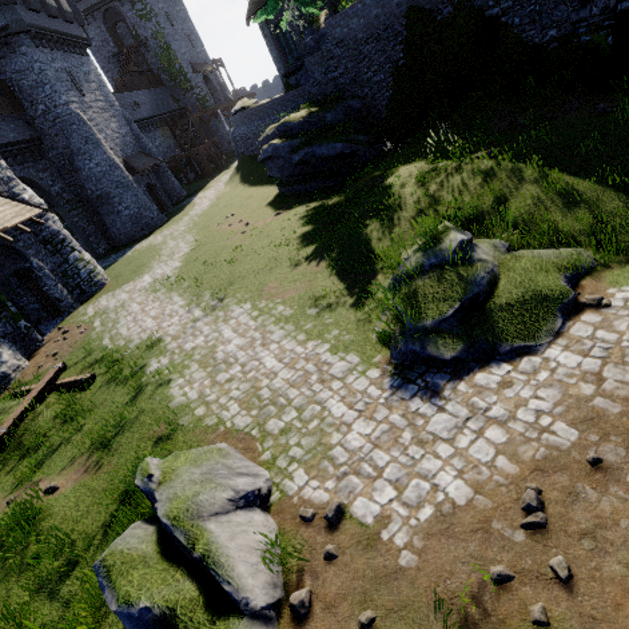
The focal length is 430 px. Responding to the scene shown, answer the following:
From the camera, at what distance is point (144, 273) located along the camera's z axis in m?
22.7

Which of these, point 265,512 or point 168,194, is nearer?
point 265,512

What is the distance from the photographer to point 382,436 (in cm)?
680

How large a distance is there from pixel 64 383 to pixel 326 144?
15569 mm

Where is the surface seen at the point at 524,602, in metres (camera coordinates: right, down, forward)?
(2.10, 2.86, 4.21)

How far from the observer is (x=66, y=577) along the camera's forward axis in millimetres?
7329

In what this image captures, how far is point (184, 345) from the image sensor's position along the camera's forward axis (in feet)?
42.6

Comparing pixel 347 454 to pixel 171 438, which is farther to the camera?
pixel 171 438

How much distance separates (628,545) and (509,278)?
16.0 feet

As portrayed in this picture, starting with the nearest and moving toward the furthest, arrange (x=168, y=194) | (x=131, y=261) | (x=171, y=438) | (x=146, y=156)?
(x=171, y=438) → (x=131, y=261) → (x=146, y=156) → (x=168, y=194)

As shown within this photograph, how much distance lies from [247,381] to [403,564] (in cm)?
562

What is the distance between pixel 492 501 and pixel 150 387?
28.7 ft

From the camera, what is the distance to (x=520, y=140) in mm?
11065

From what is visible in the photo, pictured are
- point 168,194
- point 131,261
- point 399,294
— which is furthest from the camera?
point 168,194

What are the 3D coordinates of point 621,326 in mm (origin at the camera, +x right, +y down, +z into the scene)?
(4849, 186, 6275)

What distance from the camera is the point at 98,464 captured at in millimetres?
9575

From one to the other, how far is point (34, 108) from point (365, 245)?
28418 millimetres

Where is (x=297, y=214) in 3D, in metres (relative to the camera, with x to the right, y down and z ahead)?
(-0.70, -4.63, 19.51)

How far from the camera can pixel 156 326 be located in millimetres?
15313

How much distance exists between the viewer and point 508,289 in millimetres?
7627

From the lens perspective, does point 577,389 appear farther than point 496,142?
No

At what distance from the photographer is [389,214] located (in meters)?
13.5

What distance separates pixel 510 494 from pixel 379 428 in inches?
90.6
